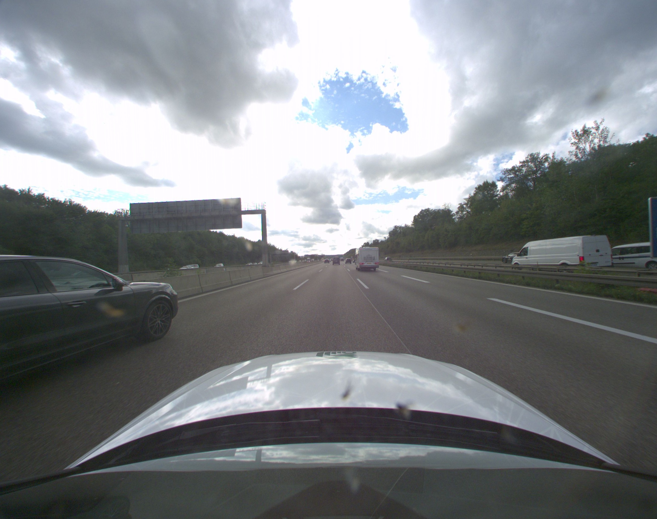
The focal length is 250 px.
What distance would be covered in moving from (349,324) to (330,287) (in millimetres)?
7158

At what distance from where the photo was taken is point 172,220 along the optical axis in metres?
32.5

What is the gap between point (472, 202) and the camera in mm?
67948

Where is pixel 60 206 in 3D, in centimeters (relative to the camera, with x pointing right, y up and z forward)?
(-5887, 1090, 5301)

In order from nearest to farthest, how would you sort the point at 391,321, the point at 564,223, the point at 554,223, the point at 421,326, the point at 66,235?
the point at 421,326
the point at 391,321
the point at 564,223
the point at 554,223
the point at 66,235

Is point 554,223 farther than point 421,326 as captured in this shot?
Yes

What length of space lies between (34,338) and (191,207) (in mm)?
34241

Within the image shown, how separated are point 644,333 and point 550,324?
1.33 m

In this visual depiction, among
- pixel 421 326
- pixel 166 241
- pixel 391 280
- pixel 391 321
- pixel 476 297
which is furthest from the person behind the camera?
pixel 166 241

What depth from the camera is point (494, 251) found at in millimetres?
43111

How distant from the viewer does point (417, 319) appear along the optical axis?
234 inches

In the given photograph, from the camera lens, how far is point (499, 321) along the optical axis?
5.59m

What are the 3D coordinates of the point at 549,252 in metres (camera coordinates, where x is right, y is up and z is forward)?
(16.02, 0.42, 18.17)

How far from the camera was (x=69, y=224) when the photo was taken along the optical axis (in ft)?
170

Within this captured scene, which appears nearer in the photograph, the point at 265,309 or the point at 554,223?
the point at 265,309

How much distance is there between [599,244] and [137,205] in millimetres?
45922

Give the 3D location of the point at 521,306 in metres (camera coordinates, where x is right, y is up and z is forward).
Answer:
(5.50, -1.39, 7.17)

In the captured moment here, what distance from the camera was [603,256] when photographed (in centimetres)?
1480

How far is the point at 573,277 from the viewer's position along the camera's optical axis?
989 centimetres

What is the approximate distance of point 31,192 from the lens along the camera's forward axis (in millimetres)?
51764

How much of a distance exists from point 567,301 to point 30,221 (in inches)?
2663

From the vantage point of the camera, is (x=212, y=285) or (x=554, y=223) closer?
(x=212, y=285)

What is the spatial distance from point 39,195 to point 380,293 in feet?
261
